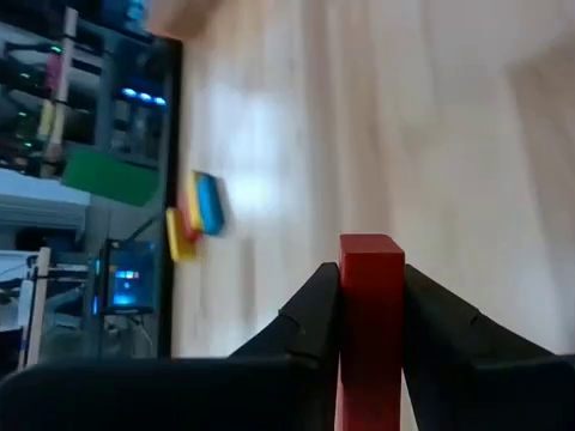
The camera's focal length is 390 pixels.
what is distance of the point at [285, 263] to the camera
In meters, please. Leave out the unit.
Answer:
0.322
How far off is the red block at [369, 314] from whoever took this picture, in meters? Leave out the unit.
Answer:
0.086
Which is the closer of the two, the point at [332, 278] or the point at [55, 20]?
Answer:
point at [332, 278]
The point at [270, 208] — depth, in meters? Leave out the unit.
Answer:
0.352
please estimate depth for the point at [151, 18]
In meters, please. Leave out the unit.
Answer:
0.588
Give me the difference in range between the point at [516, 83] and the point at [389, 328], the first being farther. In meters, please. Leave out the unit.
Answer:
0.094
